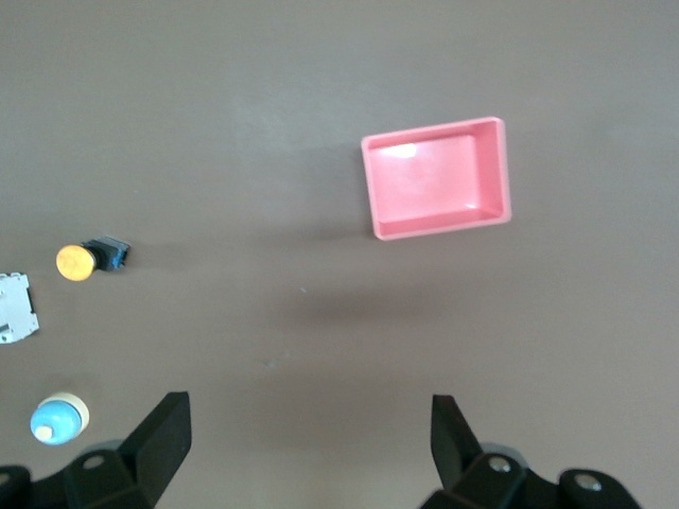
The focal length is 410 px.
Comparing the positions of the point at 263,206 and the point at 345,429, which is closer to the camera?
the point at 263,206

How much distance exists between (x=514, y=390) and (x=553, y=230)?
22.1 cm

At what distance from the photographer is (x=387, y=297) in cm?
52.8

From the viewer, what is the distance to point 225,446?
56.9 centimetres

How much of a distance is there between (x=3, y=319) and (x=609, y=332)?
75.9 centimetres

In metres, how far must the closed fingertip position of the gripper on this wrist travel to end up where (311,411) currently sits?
0.42

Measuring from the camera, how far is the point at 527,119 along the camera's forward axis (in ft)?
1.60

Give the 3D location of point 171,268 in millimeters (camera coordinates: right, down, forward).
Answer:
(-217, 16, 520)

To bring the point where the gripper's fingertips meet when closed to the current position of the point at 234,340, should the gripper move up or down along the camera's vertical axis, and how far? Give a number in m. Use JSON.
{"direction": "down", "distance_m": 0.052}

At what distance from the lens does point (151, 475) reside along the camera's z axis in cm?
11.9

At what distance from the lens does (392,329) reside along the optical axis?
21.13 inches

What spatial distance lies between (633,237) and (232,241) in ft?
1.66

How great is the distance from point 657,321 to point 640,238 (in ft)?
0.39

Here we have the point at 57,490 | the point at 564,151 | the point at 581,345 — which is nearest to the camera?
the point at 57,490

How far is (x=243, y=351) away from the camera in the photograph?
0.54 meters

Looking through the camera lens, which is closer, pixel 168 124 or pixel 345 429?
pixel 168 124

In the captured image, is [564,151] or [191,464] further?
[191,464]

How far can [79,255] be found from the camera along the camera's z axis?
1.440ft

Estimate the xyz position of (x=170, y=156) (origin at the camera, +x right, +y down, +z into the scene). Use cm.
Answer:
(-20.7, -12.0, 49.3)

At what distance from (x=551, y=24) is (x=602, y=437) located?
0.54m

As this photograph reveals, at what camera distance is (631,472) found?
57.9 centimetres

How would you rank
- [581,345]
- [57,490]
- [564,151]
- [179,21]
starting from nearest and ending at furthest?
[57,490]
[179,21]
[564,151]
[581,345]

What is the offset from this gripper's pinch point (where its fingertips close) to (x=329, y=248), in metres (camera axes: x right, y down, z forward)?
(-0.005, -0.069, 0.352)

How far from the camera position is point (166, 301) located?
0.53 metres

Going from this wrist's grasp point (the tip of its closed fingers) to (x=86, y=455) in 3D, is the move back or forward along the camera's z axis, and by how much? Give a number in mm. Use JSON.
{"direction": "back", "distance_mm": 58}

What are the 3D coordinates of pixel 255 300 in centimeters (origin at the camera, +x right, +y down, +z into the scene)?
(-11.2, 5.7, 52.8)

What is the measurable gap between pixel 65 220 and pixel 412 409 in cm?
51.2
